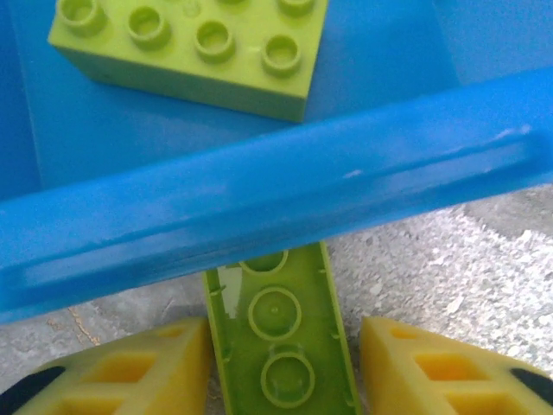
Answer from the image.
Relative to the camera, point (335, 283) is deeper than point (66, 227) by 55 millimetres.
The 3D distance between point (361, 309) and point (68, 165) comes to 93 millimetres.
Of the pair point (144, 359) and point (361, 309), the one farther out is point (361, 309).
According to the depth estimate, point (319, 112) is 100 millimetres from the camera.
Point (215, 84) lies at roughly 84 millimetres from the camera.
